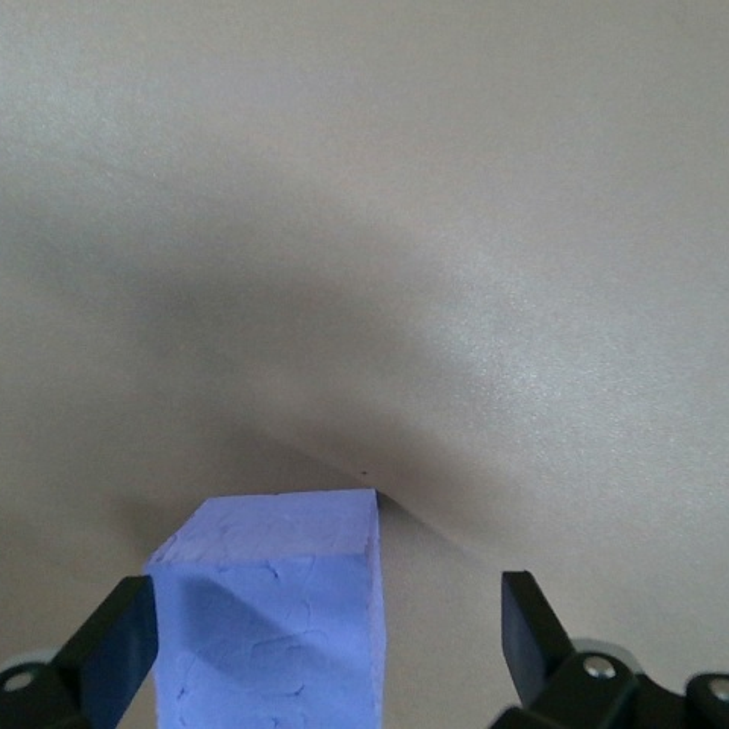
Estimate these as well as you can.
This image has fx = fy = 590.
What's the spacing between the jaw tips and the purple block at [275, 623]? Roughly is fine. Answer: 2 centimeters
